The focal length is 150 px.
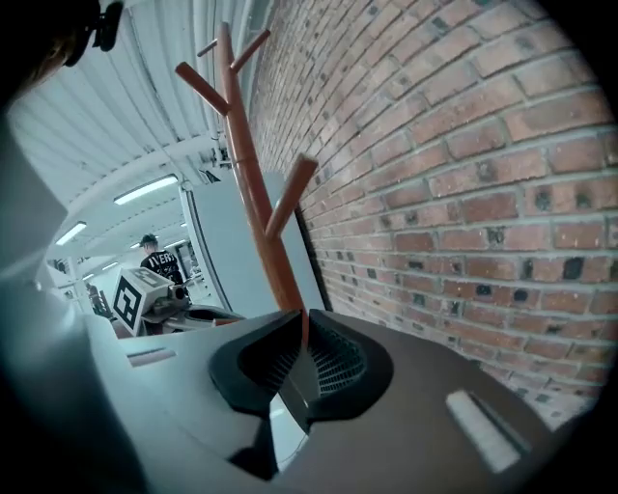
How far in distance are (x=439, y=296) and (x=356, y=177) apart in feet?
1.350

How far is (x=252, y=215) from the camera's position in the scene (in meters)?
0.150

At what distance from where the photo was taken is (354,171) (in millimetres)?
415

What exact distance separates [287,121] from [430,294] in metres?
0.963

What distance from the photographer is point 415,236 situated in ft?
1.037

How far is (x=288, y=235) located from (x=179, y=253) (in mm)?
5922

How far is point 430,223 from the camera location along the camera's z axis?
273 millimetres

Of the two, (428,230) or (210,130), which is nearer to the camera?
(428,230)

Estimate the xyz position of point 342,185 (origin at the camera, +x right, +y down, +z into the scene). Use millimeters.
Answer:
(114, -204, 490)

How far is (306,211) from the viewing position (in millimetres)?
819

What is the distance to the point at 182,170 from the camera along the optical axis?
209.0 cm

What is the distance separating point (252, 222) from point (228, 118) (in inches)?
5.53

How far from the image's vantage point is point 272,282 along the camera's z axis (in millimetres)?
159

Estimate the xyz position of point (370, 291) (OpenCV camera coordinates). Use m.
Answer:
(0.240, 0.195, 0.542)

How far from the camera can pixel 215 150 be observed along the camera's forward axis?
162.4cm

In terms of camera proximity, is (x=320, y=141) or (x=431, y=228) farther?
(x=320, y=141)

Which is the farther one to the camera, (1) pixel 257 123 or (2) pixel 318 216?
(1) pixel 257 123
